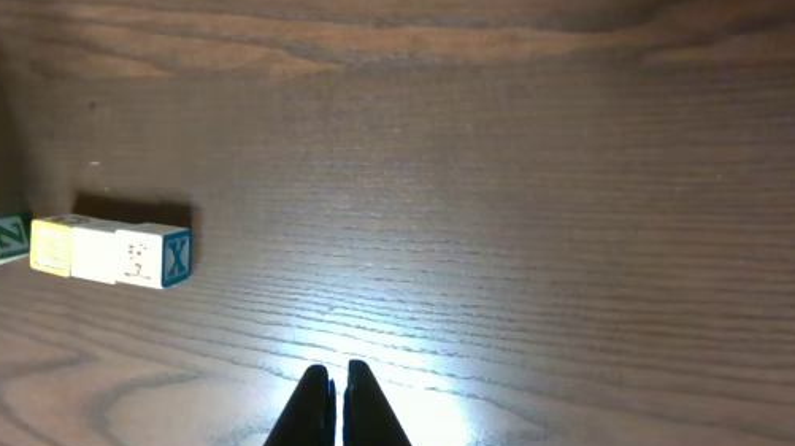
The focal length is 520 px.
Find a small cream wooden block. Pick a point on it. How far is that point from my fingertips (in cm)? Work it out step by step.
Where the fingertips would meet: pixel (327, 406), depth ~ 9.5 cm
Small cream wooden block: pixel (154, 245), depth ~ 27.8 cm
Ahead = object depth - fingertip depth = 27.8 - 9.5 = 18.3 cm
Right of the fingertips ~ -9.4 cm
Down from the fingertips ~ -2.0 cm
Distance = sqrt(ahead**2 + right**2 + down**2) = sqrt(18.3**2 + (-9.4)**2 + (-2.0)**2) = 20.7 cm
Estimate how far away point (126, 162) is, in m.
0.313
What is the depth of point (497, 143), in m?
0.249
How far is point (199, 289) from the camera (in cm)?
30.8
